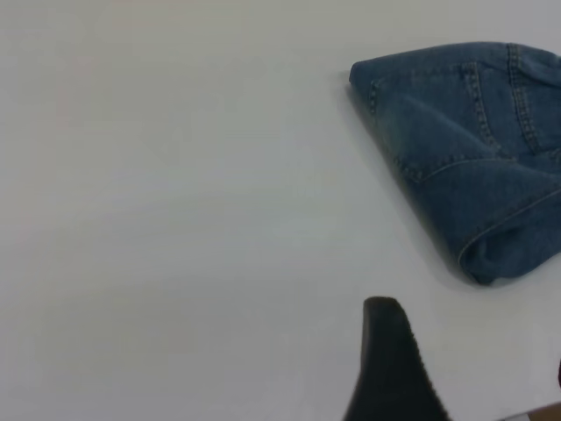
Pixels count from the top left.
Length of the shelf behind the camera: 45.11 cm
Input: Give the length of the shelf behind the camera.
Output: The shelf behind the camera is 45.11 cm long.
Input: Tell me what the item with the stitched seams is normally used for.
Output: Wearing as clothing
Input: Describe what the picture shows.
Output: A folded piece of dark blue denim lies on a plain white surface, with a dark gripper finger at the bottom edge of the view.
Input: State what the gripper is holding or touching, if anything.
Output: The gripper doesn't appear to be holding or touching anything.
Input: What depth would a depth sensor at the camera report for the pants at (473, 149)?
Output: Roughly 51.0cm.
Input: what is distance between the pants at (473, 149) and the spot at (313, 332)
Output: Roughly 23.1cm.
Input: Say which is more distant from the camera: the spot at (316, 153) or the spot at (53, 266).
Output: The spot at (316, 153).
